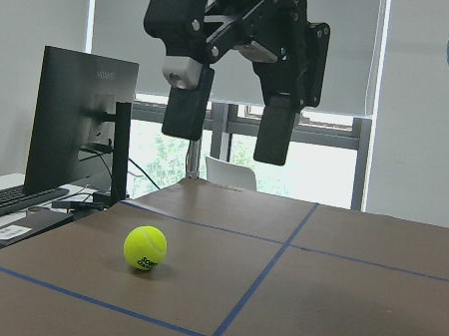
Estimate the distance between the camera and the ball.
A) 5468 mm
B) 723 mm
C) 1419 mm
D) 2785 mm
B
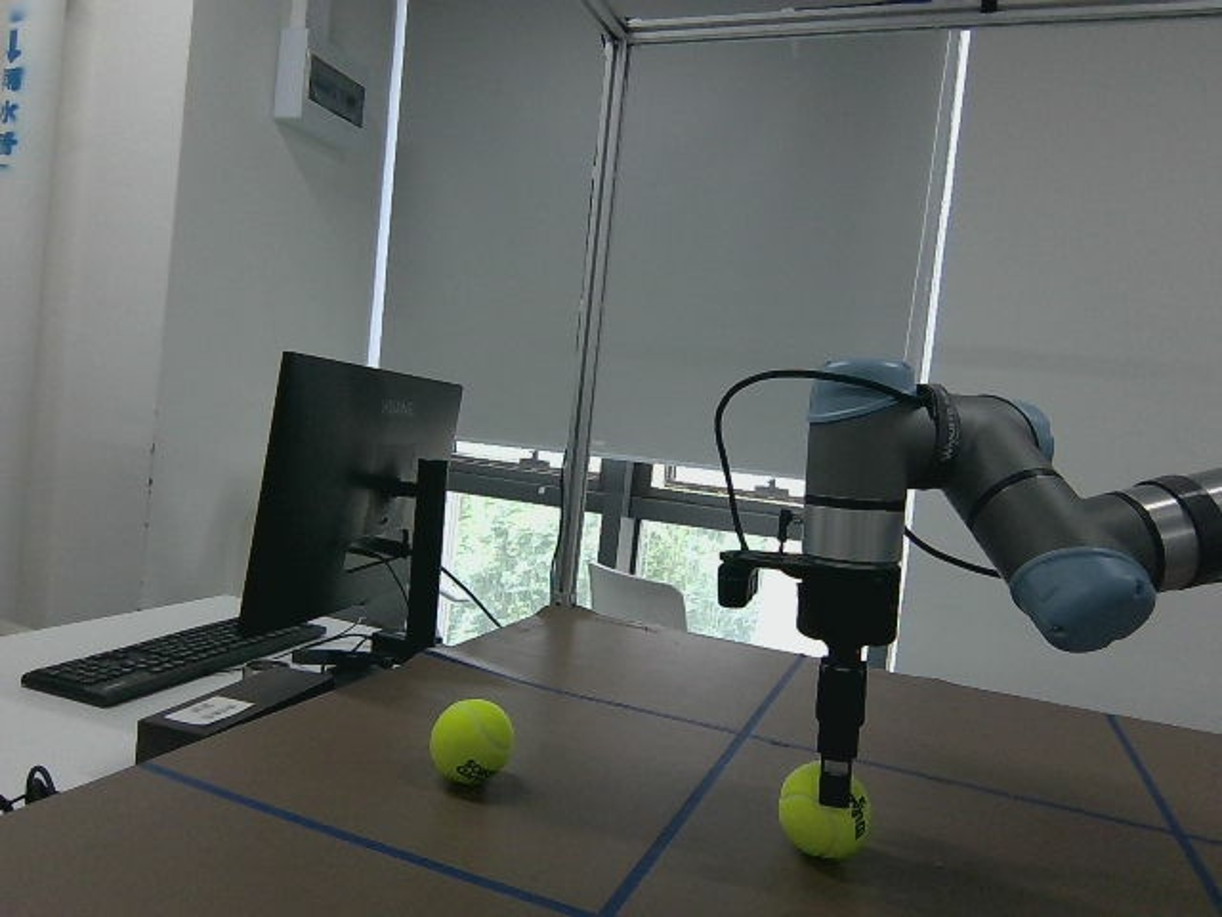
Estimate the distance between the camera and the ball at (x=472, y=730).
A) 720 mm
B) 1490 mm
A
